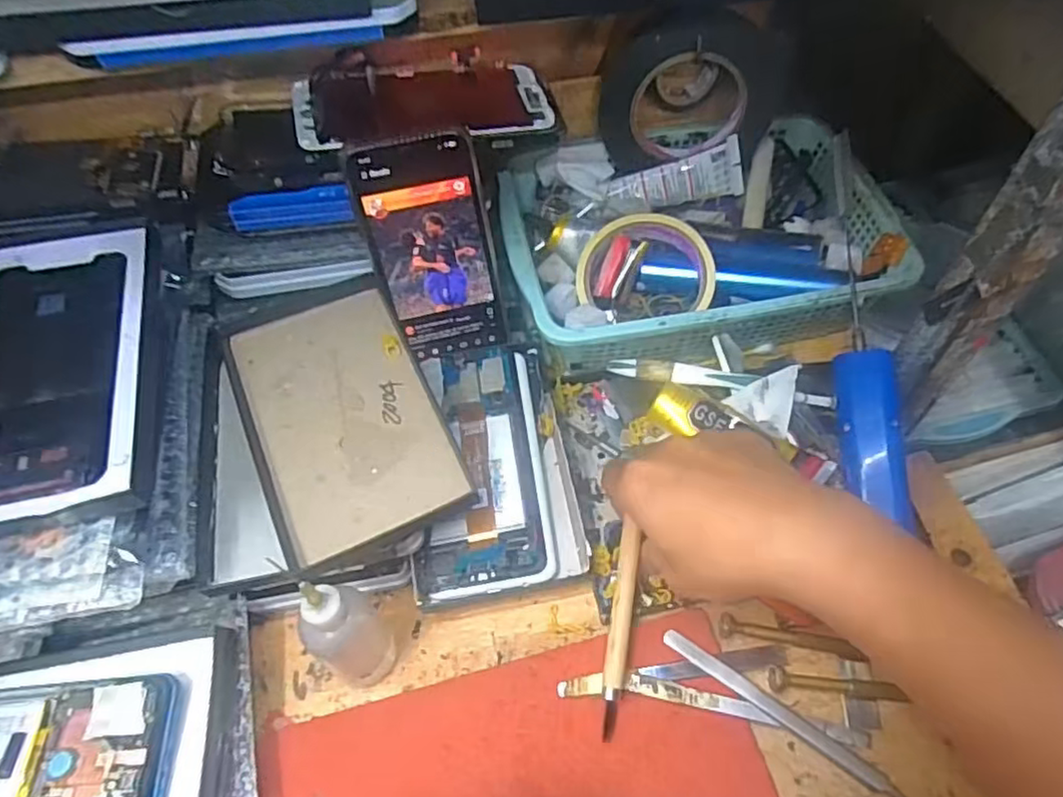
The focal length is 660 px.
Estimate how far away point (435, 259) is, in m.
0.42
